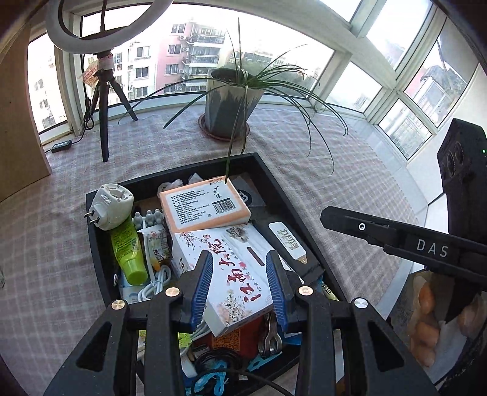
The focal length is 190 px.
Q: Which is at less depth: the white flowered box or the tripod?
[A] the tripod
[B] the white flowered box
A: B
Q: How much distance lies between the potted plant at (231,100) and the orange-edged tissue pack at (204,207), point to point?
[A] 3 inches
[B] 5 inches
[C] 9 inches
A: C
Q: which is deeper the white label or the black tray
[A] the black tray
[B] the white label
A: A
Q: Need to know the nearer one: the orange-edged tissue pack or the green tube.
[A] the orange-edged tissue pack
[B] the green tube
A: B
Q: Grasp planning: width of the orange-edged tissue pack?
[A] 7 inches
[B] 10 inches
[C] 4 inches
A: C
